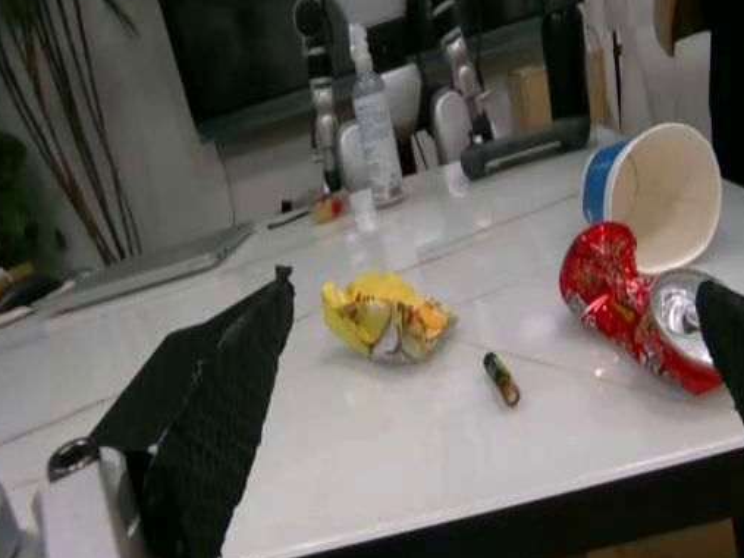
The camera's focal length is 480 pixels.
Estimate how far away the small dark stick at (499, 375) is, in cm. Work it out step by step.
Real size ≈ 3.6 cm
Endpoints: (487, 354), (517, 405)
Size in pixels = √((517 - 487)² + (405 - 354)²) = 59 px
Distance from the camera = focal length · real size / size in pixels = 480 · 3.6 / 59 = 29.3 cm
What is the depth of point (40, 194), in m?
2.537
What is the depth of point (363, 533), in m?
0.228
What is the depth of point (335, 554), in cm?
22.9
